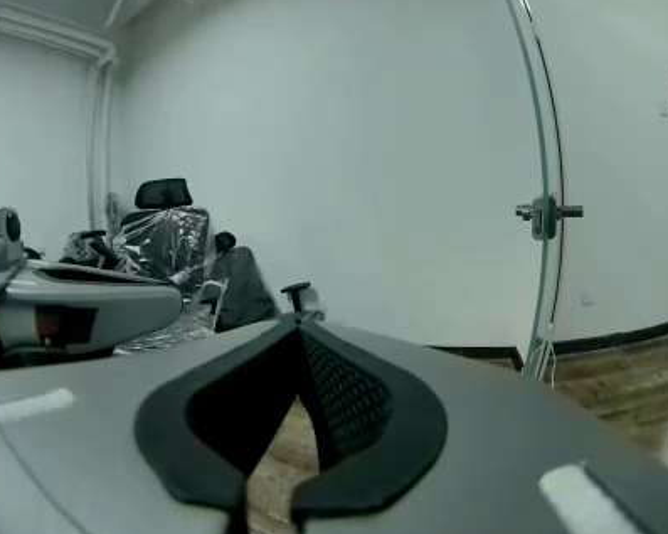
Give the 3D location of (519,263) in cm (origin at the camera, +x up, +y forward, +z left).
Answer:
(-2.4, 117.1, -92.7)

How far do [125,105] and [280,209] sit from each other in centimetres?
216.5

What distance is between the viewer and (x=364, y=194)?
52.10 inches

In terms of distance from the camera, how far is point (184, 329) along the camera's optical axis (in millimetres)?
991

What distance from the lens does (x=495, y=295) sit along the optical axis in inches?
49.55

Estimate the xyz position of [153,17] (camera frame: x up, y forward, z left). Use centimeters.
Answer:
(238.5, 134.7, 178.1)

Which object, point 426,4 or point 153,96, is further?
point 153,96

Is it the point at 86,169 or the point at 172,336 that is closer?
the point at 172,336

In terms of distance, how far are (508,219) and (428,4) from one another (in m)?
1.221

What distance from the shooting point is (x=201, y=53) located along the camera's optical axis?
1.343m

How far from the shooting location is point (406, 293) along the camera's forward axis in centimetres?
140.9

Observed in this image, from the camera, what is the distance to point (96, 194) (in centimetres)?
183.0

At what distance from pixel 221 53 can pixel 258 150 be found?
0.874 metres

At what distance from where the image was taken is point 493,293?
49.59 inches

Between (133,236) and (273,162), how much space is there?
2.967 feet

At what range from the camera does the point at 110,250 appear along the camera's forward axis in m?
1.283

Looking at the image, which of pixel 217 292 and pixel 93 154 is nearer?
pixel 217 292

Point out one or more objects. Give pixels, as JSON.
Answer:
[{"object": "thin glass door", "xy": [540, 110]}]
